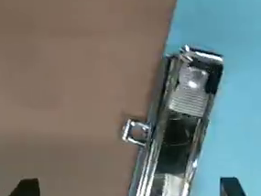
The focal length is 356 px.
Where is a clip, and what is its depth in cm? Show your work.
Location: (178, 142)
Edges: (123, 127), (200, 148)
Apparent span = √((200 − 123)² + (148 − 127)²) = 80 px
Physical span ≈ 3.9 cm
Distance from the camera = focal length × physical span / apparent span = 356 × 3.9 / 80 = 17.4 cm
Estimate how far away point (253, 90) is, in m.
0.174
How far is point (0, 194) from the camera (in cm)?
18.8
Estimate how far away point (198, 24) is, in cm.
16.9
